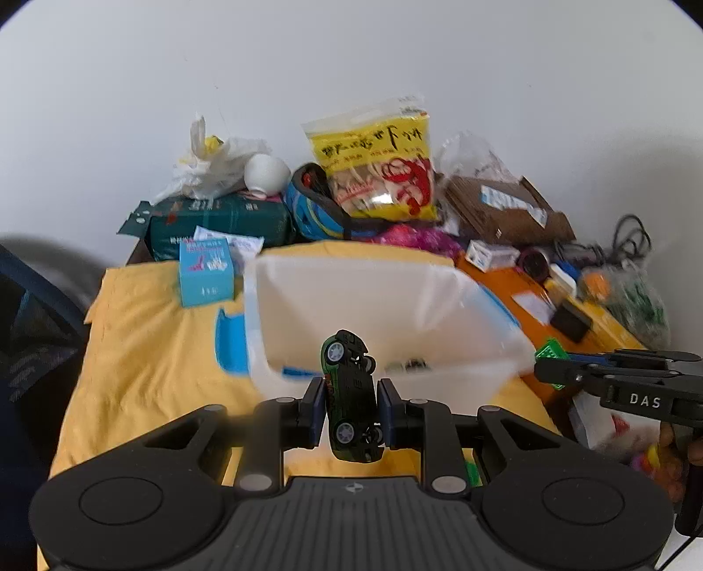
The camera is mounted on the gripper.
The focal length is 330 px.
**Camera-to-spot at (353, 127) range?**
That's 61.7 centimetres.

**How far is the spot at (171, 233) from where the picture was taken?**
The spot at (171, 233) sits about 49.5 centimetres away.

**how far away is the spot at (273, 434) from the camera in this shot**
Somewhere near 8.0 centimetres.

**Seen from the camera, which is farther off, the spot at (246, 123) or the spot at (268, 364)?**
The spot at (246, 123), by depth.

**The spot at (336, 381) — depth?**
The camera is 13.4 centimetres from the spot at (336, 381).

**what is distance of the spot at (471, 116) to the camera**
Close to 64.5 centimetres.

